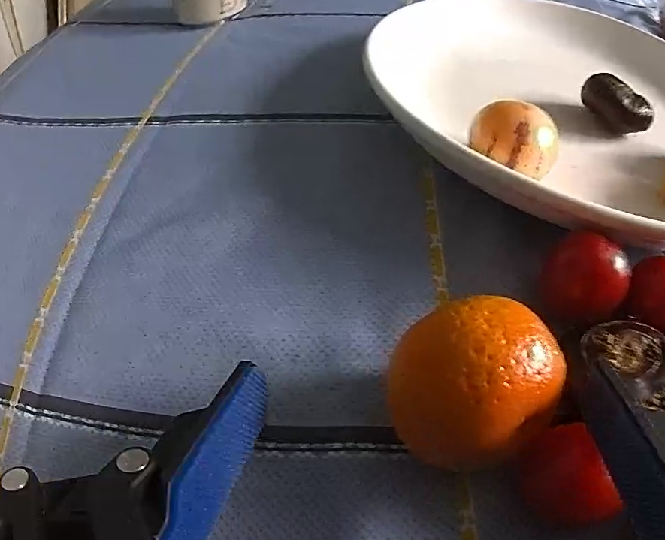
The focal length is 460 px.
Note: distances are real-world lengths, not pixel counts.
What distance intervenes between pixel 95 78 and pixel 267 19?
0.478 feet

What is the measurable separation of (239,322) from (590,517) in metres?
0.125

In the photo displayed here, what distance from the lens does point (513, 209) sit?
186mm

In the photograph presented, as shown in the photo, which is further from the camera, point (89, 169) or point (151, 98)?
point (151, 98)

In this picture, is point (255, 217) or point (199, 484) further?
point (255, 217)

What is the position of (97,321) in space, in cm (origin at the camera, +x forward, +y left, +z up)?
(16.0, 9.1, -2.0)

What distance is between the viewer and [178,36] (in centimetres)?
32.0

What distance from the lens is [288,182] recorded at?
20.3 cm

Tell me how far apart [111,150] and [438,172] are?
17.2cm

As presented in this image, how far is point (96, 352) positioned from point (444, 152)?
0.147m

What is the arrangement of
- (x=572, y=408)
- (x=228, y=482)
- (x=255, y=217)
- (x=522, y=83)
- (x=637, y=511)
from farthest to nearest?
(x=522, y=83) > (x=255, y=217) > (x=572, y=408) > (x=228, y=482) > (x=637, y=511)

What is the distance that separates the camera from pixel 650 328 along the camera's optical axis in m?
0.123

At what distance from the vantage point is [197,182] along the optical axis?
0.676ft

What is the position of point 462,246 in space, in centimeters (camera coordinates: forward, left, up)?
(17.5, -5.1, 0.9)

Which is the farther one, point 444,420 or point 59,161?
point 59,161

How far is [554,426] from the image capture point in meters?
0.111

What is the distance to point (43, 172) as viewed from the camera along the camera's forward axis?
0.213 m

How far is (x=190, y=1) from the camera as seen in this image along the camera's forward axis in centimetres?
31.7

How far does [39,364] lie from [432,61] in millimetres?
252

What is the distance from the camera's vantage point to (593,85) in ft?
0.669

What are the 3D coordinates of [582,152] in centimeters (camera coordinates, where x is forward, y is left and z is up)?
(20.1, -12.3, 5.9)

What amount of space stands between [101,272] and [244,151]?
9.1 cm

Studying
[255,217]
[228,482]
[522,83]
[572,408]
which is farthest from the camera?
[522,83]
